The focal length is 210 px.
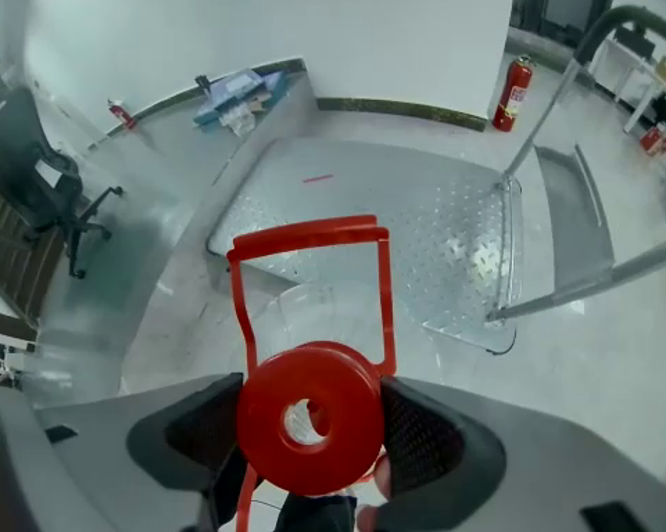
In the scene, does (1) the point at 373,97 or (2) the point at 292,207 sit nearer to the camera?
(2) the point at 292,207

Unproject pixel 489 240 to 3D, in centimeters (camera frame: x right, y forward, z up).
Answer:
(45.1, 53.5, 7.6)

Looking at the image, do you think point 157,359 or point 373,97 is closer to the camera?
point 157,359

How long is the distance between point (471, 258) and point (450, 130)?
0.857 m

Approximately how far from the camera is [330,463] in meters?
0.081

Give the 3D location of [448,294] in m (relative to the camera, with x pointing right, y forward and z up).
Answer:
(0.301, 0.509, -0.072)

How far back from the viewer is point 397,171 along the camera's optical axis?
0.684 meters

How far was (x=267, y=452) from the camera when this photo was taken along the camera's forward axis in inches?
3.31

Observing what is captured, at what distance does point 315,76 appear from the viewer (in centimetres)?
100.3

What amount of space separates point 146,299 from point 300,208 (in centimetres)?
65.6

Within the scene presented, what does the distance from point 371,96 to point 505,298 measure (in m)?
1.222

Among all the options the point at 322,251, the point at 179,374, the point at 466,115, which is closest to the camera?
the point at 322,251

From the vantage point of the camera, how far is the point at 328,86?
1.046 meters

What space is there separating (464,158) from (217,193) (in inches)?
44.16

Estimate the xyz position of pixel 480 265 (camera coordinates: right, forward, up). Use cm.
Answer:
(40.5, 51.6, 0.4)

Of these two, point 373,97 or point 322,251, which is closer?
point 322,251

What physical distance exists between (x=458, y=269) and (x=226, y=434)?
1.960 ft

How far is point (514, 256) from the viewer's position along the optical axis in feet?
1.642

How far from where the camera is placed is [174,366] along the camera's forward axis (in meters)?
0.743

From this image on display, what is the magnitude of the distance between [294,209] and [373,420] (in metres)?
0.692

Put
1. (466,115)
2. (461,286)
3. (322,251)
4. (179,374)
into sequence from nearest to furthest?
(461,286), (322,251), (179,374), (466,115)

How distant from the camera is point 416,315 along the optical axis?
0.508 m

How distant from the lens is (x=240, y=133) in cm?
81.0
